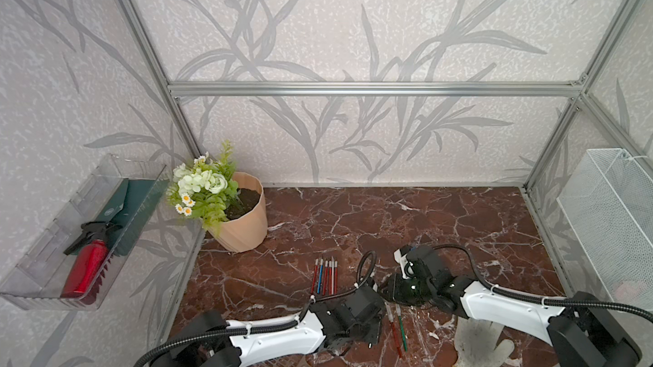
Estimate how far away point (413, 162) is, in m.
1.21
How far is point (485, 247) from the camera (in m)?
1.07
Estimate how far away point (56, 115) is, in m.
0.63
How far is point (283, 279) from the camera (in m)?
0.99
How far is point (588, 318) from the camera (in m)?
0.50
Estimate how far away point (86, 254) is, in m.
0.61
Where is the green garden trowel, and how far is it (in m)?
(131, 201), 0.754 m
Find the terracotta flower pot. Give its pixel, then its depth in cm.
(246, 227), 91.5 cm
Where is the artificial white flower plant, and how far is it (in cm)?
(203, 185), 80.3 cm
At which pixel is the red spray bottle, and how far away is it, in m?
(83, 273), 0.584 m
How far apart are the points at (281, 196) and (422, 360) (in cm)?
71.7
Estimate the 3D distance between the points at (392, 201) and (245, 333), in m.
0.79
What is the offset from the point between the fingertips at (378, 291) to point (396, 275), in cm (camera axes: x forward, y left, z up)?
-8.9, -3.5, 5.7
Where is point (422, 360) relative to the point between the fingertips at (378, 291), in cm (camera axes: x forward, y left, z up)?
-3.3, -10.9, -16.9
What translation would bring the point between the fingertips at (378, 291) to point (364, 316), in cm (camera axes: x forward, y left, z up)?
-20.6, 4.2, -0.3
